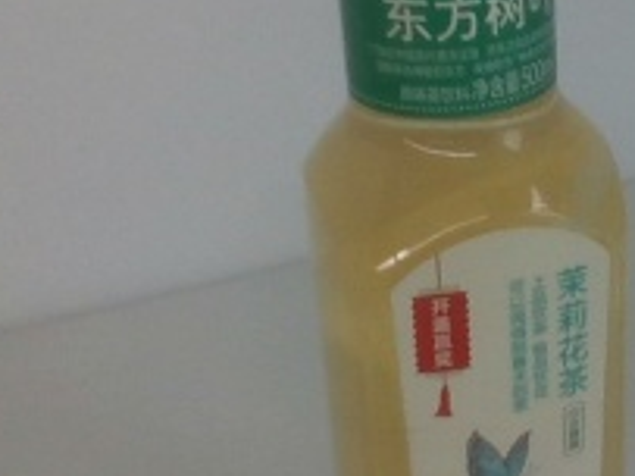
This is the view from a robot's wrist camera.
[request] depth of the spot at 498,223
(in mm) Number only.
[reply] 264
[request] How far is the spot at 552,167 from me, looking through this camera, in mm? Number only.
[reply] 265
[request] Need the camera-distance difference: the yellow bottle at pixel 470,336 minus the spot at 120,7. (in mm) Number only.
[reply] -214
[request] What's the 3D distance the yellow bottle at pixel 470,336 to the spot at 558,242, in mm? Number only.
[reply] 26
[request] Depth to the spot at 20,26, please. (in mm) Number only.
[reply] 483
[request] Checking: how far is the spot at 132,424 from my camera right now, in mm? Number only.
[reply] 467
